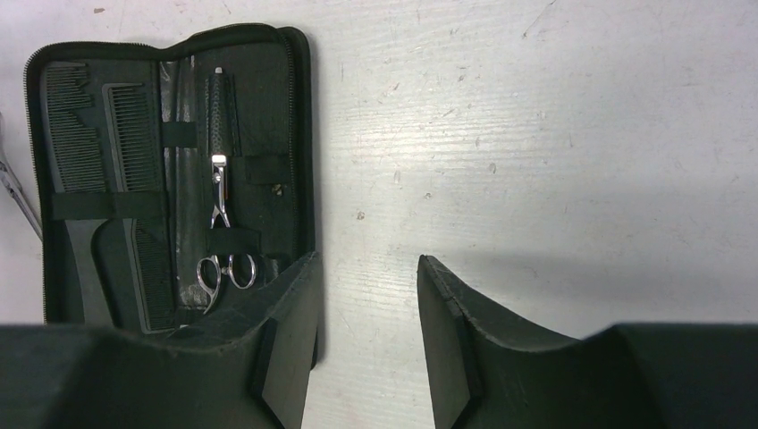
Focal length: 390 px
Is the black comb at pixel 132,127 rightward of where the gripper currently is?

no

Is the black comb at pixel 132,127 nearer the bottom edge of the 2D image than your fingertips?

No.

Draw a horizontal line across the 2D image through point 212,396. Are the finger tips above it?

Yes.

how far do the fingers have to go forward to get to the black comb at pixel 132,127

About 14 cm along the axis.

